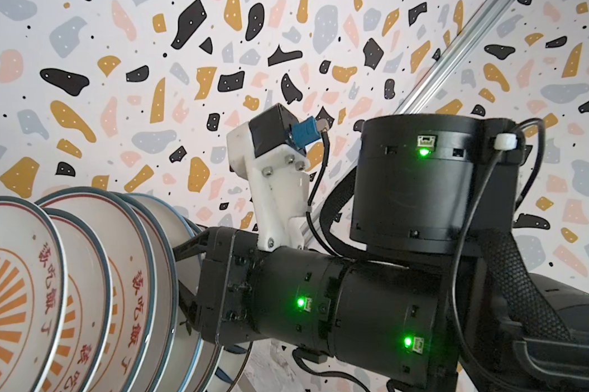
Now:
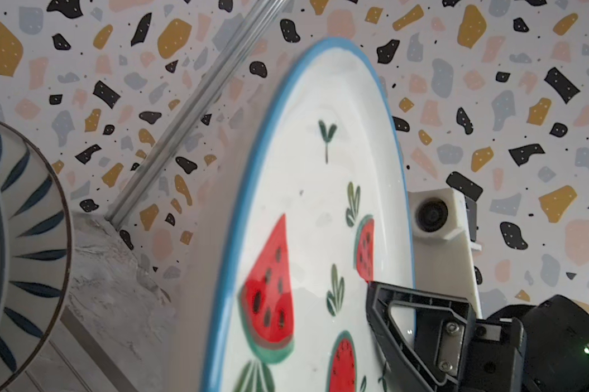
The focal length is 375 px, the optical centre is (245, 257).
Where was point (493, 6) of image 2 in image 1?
out of view
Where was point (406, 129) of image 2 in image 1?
[546, 226]
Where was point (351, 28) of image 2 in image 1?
hidden
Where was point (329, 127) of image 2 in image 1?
hidden
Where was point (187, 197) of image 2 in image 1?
hidden
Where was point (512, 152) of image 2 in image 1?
out of view
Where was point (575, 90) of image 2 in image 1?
out of view
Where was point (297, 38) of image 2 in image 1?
hidden
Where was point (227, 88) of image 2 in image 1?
hidden
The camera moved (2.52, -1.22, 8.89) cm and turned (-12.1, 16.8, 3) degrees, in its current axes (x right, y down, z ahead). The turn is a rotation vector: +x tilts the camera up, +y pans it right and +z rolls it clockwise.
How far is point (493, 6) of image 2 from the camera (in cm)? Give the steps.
In image 1: out of view, so can't triangulate
Depth ≈ 60.6 cm
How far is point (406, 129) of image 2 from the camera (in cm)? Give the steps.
In image 1: (546, 226)
Lens distortion: small, but non-square pixels can throw off triangulation
Depth ≈ 64.6 cm
